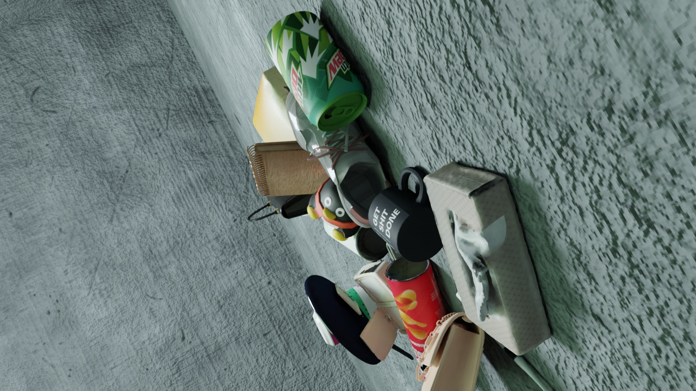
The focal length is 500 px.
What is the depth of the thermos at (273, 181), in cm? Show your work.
Opposite edges: (284, 141), (284, 196)
Real size parallel to the image plane ≈ 13.6 cm
Size in pixels = 196 − 141 = 55 px
Depth = focal length × real size ÷ size in pixels = 500 × 13.6 ÷ 55 = 123.6 cm
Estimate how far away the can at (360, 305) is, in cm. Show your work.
Opposite edges: (319, 333), (367, 293)
Real size parallel to the image plane ≈ 13.4 cm
Size in pixels = √((367 − 319)² + (333 − 293)²) = 62 px
Depth = focal length × real size ÷ size in pixels = 500 × 13.4 ÷ 62 = 108.1 cm
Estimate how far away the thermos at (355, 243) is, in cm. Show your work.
Opposite edges: (323, 221), (382, 258)
Real size parallel to the image plane ≈ 13.2 cm
Size in pixels = √((382 − 323)² + (258 − 221)²) = 70 px
Depth = focal length × real size ÷ size in pixels = 500 × 13.2 ÷ 70 = 94.3 cm
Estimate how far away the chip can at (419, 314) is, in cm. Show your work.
Opposite edges: (390, 263), (422, 360)
Real size parallel to the image plane ≈ 15.5 cm
Size in pixels = √((422 − 390)² + (360 − 263)²) = 102 px
Depth = focal length × real size ÷ size in pixels = 500 × 15.5 ÷ 102 = 76.0 cm
